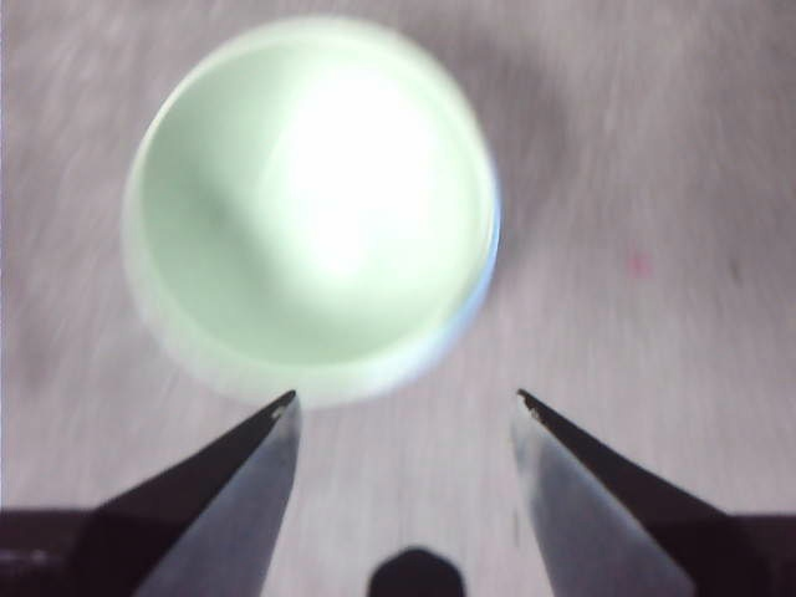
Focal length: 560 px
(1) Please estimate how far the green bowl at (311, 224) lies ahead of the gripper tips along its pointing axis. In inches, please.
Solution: 6.5 inches
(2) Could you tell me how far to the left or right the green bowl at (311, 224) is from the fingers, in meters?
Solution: 0.049 meters to the left
